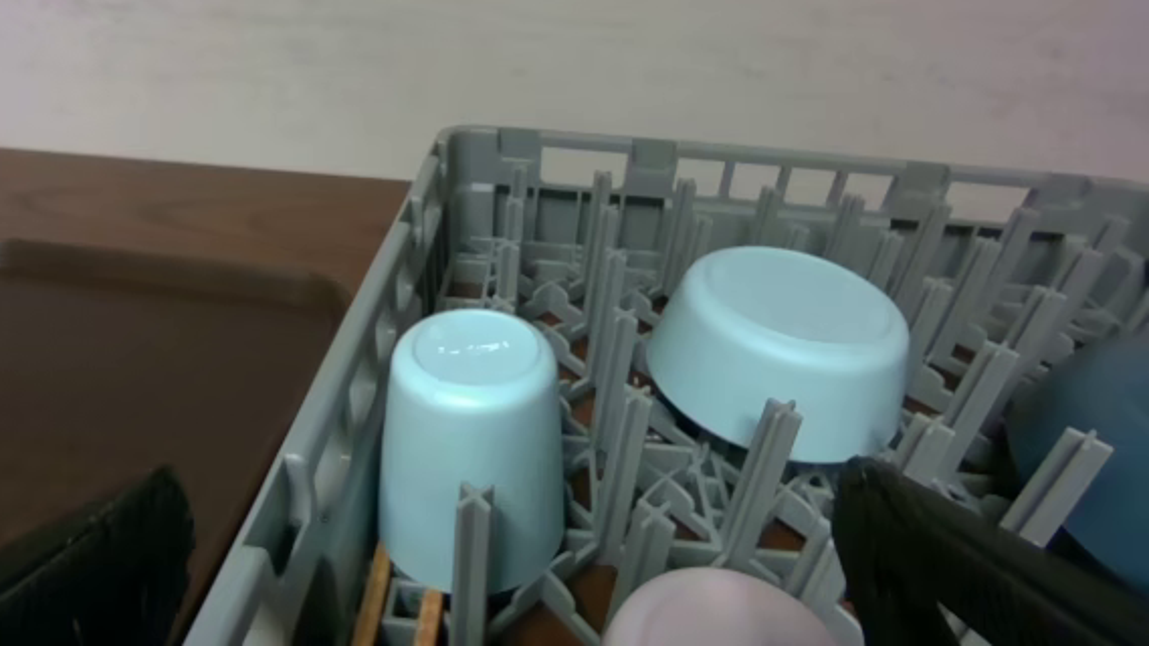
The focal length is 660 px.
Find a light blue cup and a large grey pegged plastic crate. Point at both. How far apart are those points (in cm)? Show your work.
Light blue cup: at (473, 414), depth: about 20.8 cm
Large grey pegged plastic crate: at (1012, 283), depth: about 46.7 cm
Offset across the image: about 38.1 cm
Depth offset = 46.7 - 20.8 = 25.9 cm
Total distance = sqrt(offset across the image^2 + depth offset^2) = sqrt(38.1^2 + 25.9^2) = 46.1 cm
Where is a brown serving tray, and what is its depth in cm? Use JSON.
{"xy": [69, 366], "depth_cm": 36.5}
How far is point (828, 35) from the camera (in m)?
0.532
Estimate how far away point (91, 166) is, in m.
0.613
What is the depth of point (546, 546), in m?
0.246
